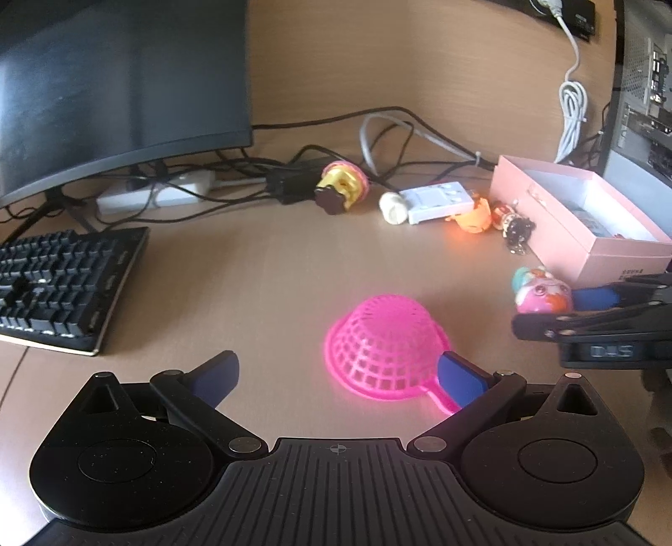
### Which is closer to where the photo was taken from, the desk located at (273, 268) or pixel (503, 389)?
pixel (503, 389)

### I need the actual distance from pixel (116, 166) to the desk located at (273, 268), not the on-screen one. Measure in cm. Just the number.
21.4

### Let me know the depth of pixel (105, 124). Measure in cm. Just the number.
23.5

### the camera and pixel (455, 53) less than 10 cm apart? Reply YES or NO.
NO

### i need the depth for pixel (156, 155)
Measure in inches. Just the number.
10.3

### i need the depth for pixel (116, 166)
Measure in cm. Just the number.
26.0

